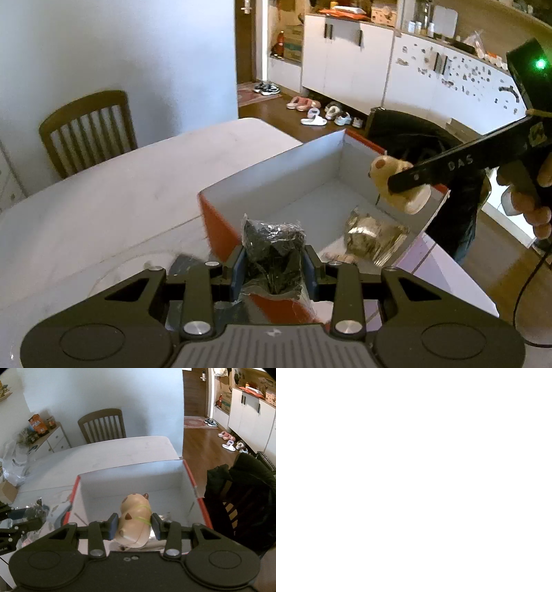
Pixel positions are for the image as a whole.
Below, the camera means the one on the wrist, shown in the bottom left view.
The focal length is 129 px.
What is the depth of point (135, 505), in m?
0.14
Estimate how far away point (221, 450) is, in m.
1.59
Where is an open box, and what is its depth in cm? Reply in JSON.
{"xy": [134, 478], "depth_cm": 33.5}
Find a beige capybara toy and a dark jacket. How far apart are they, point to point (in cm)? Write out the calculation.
Beige capybara toy: pixel (134, 519), depth ≈ 12.5 cm
Dark jacket: pixel (241, 495), depth ≈ 48.1 cm
Gap in the image plane ≈ 53.4 cm
Depth gap = 48.1 − 12.5 = 35.6 cm
Straight-line distance = √(gap in the image plane² + depth gap²) = √(53.4² + 35.6²) = 64.2 cm
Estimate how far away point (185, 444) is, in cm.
177.9
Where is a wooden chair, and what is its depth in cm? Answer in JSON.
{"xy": [102, 425], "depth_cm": 116.2}
